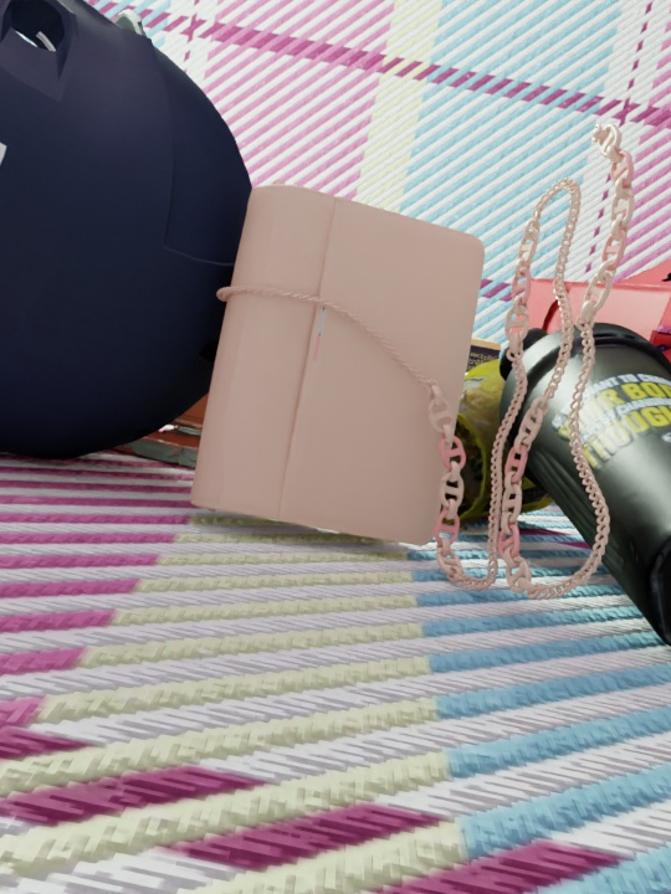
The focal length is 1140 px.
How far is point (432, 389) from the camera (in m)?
0.433
